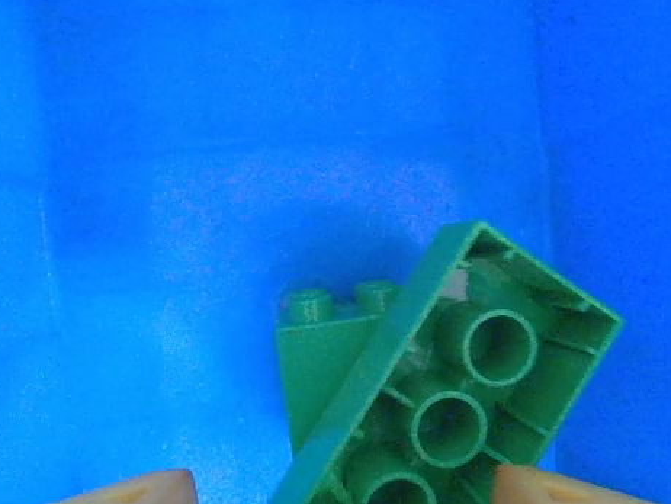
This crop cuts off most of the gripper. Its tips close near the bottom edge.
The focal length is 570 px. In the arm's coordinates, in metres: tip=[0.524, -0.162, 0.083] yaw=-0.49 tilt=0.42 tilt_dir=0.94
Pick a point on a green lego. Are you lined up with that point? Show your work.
Green lego: pixel (432, 382)
Going straight down, the gripper lands at: (339, 482)
Error right in the image: about 0.017 m
Error up in the image: about 0.017 m
Image right, in the arm's axes = (cos(yaw), sin(yaw)) = (cos(-0.49), sin(-0.49)) = (0.882, -0.471)
Image up, in the arm's axes = (-sin(yaw), cos(yaw)) = (0.471, 0.882)
Move = error right * image right + error up * image up = 0.017 * (0.882, -0.471) + 0.017 * (0.471, 0.882) = (0.023, 0.007) m
New position = tip + move = (0.524, -0.162) + (0.023, 0.007) = (0.547, -0.155) m
Distance to move = sqrt(0.023^2 + 0.007^2) = 0.024 m
Lined up (within 0.02 m)? 0.024 >= 0.02, so no
